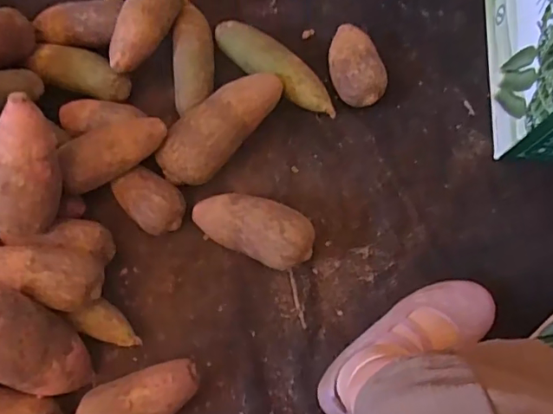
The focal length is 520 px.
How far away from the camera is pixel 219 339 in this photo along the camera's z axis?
64.5cm

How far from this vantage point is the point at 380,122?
73.0 cm

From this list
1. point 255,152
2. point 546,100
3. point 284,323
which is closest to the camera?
point 546,100

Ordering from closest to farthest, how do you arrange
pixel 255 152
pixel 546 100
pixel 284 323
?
pixel 546 100, pixel 284 323, pixel 255 152

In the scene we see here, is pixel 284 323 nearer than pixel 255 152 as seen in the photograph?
Yes

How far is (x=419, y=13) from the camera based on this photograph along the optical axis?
2.505ft

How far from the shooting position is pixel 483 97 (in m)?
0.736

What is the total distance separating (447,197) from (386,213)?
93 mm

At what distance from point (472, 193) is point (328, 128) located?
215mm

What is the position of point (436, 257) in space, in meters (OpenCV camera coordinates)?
(0.211, 0.067, 0.685)

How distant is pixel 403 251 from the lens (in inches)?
26.75

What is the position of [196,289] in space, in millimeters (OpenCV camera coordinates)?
(-103, 106, 665)

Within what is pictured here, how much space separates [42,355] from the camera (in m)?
0.551

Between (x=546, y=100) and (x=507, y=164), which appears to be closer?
(x=546, y=100)

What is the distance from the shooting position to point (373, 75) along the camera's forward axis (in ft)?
2.251

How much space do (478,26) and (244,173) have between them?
0.407m

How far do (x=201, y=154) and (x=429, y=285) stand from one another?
0.327m

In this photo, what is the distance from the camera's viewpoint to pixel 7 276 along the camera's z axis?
1.926 ft

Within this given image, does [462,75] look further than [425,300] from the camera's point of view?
Yes

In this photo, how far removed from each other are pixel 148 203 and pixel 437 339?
0.373 metres

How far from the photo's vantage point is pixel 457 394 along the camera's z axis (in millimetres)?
284

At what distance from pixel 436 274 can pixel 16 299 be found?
49.6 centimetres

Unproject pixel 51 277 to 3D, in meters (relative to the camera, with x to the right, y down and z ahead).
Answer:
(-0.243, 0.076, 0.561)
